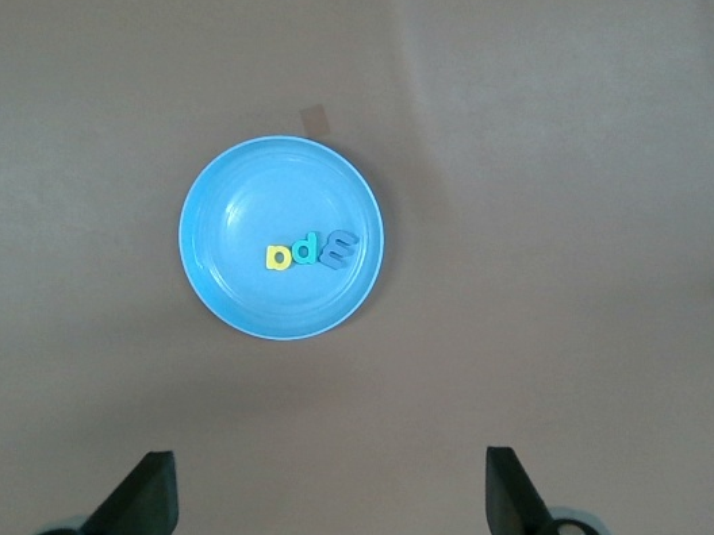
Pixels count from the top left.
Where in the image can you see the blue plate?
x=268, y=173

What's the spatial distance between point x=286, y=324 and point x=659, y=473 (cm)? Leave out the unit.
43.1

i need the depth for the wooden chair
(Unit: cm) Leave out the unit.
not visible

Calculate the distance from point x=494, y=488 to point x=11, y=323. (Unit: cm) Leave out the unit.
56.8

